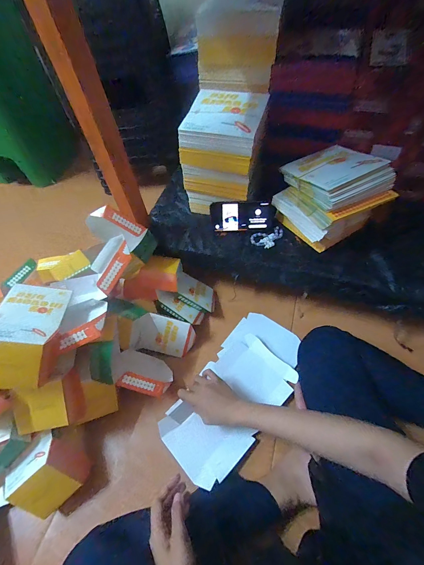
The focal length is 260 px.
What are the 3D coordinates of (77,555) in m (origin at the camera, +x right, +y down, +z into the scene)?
(-0.215, 0.434, 0.413)

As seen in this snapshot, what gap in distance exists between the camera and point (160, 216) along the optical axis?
0.76 metres

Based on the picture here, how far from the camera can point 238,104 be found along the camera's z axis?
59.7cm

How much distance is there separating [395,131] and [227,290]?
1.899ft

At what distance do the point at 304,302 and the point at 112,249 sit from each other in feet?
1.68

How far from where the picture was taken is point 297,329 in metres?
0.71

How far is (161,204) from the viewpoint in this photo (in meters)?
0.80

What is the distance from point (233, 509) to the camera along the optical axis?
0.48 meters

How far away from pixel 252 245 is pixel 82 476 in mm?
628

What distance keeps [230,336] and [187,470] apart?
12.07 inches

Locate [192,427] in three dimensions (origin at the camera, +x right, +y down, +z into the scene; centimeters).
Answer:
(-4.2, 31.7, 56.5)

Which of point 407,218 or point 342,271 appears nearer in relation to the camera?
point 342,271

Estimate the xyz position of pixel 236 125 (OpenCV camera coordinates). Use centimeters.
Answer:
(5.4, -34.1, 56.2)

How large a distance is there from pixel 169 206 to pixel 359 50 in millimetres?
578

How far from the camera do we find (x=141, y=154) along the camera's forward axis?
42.09 inches

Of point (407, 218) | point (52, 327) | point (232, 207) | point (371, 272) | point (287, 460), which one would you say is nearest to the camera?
point (52, 327)

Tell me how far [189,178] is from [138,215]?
0.16 metres

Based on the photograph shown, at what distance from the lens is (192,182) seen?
0.68 m

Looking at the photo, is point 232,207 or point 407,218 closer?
point 232,207

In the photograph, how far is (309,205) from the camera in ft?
1.95

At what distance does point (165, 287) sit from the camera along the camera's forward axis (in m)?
0.66

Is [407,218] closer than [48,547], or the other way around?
[48,547]

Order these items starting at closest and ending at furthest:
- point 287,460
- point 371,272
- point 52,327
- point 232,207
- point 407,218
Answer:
point 52,327 → point 287,460 → point 371,272 → point 232,207 → point 407,218
